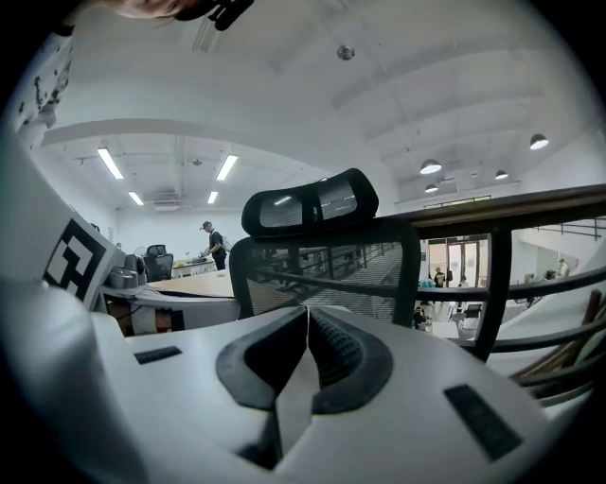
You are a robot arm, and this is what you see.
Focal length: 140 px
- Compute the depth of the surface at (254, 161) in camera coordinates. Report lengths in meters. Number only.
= 3.88
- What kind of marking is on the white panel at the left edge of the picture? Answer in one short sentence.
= It has a black-and-white blocky square marker, like a fiducial tag.
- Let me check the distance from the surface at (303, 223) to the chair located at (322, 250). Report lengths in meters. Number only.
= 0.09
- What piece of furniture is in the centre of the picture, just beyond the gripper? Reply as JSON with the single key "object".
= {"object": "office chair"}
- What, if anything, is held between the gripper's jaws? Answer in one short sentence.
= The gripper isn't holding anything.
